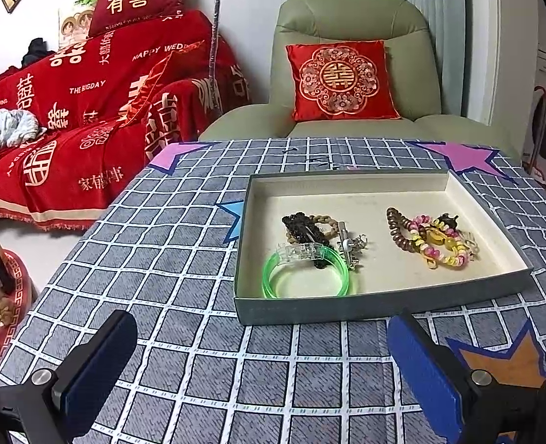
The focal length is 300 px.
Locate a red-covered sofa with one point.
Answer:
(78, 126)

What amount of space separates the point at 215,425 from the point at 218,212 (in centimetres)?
26.9

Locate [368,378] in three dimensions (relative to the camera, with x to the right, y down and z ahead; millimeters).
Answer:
(71, 114, 194)

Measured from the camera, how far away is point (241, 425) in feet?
0.56

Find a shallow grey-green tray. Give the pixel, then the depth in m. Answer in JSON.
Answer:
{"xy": [376, 302], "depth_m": 0.225}

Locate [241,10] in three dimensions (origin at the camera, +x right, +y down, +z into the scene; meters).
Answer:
(-0.179, -1.270, 1.487)

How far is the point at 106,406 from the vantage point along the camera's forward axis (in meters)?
0.18

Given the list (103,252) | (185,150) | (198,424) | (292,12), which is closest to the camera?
(198,424)

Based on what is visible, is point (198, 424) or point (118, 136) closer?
point (198, 424)

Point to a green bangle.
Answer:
(304, 276)

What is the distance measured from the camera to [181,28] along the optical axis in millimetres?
1353

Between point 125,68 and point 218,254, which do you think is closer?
point 218,254

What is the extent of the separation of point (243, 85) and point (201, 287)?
1512 mm

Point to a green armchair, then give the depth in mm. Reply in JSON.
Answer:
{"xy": [355, 17], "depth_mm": 1109}

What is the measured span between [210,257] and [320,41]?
48.29 inches

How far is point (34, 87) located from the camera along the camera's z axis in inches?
56.76

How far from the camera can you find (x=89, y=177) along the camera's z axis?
3.617ft

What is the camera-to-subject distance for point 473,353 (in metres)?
0.20

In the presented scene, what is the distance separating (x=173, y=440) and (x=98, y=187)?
121.5cm

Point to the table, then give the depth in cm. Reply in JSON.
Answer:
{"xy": [209, 430], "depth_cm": 16.9}

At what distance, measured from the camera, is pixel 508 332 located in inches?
7.94

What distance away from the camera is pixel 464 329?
21.6 cm
